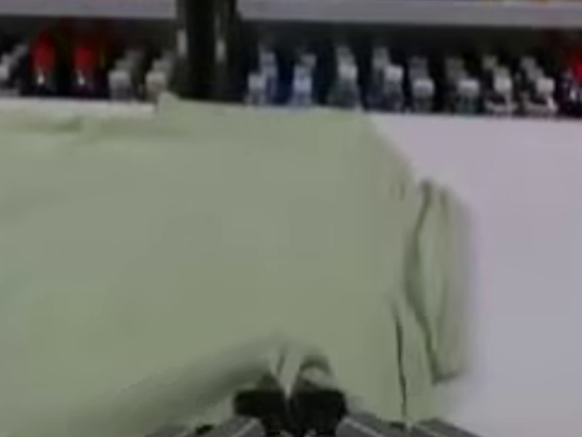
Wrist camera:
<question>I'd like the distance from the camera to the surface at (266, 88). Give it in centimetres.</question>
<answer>146.9 centimetres</answer>
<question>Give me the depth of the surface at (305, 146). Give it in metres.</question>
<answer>0.630 metres</answer>
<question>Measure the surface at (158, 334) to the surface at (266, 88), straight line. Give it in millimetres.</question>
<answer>1088 millimetres</answer>
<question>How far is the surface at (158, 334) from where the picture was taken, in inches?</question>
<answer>16.7 inches</answer>
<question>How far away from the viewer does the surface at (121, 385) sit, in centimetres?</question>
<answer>38.6 centimetres</answer>
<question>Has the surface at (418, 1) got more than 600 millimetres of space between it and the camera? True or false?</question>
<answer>true</answer>
